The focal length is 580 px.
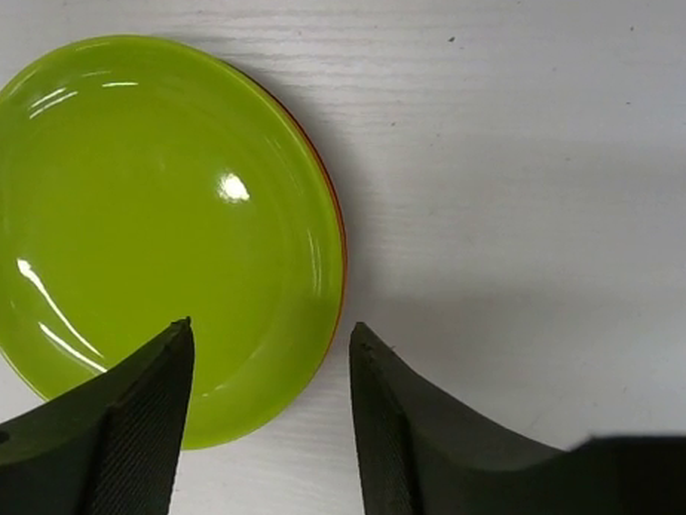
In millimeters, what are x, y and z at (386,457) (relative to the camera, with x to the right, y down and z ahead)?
(7, 32, 92)

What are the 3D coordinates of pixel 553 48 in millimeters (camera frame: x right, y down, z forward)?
(66, -66, 191)

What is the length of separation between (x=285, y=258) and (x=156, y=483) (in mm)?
111

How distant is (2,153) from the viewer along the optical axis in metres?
0.211

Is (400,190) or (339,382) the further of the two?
(339,382)

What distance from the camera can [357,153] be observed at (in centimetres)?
20.9

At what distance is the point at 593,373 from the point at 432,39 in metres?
0.128

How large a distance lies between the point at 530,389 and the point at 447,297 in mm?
46

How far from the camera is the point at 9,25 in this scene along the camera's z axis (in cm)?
22.0

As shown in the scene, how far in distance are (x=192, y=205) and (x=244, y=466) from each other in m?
0.115

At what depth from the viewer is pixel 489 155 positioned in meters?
0.202

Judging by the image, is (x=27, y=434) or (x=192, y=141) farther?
(x=192, y=141)

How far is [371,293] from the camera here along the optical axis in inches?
8.62

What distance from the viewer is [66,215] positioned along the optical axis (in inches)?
8.73

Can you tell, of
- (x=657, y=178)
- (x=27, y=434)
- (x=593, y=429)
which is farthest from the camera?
(x=593, y=429)

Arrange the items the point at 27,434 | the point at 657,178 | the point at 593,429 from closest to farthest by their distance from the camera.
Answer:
the point at 27,434 < the point at 657,178 < the point at 593,429

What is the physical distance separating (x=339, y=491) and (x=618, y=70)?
18.6cm

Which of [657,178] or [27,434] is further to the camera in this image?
[657,178]

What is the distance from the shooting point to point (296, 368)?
0.675 ft

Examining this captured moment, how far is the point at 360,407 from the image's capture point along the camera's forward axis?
0.125 m

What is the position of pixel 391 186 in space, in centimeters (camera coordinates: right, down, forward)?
(1.7, -2.5, 20.9)

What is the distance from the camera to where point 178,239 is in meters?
0.219
